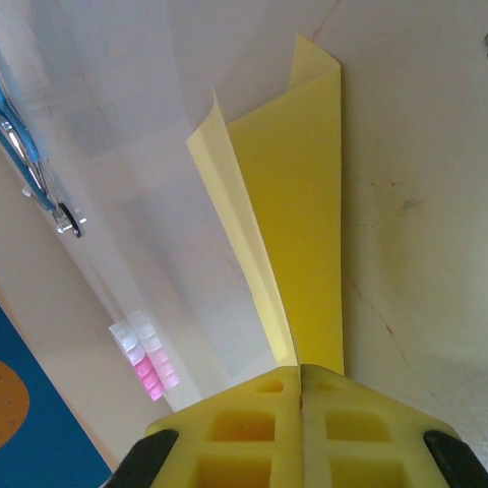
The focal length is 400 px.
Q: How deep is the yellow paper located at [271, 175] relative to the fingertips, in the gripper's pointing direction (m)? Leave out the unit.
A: 0.02
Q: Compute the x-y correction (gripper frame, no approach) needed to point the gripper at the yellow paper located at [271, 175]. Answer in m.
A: left: 0.01; up: 0.04
